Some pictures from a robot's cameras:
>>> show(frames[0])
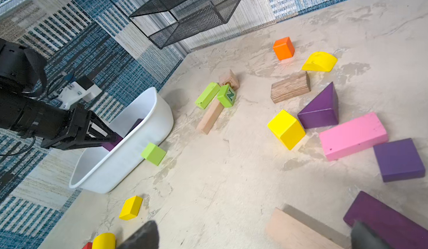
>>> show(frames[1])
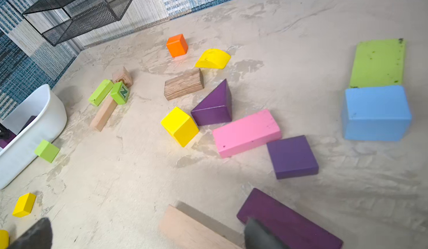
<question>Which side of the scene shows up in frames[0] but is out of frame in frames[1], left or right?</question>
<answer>left</answer>
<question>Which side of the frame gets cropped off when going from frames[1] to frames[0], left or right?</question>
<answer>right</answer>
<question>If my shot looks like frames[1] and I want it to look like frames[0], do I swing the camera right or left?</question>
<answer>left</answer>
